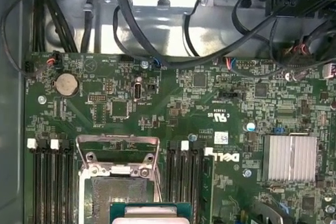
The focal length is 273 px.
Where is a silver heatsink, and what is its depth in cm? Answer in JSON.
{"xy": [290, 158], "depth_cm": 24.8}
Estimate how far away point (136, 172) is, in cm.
25.5
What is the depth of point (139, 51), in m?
0.264
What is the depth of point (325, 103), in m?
0.256
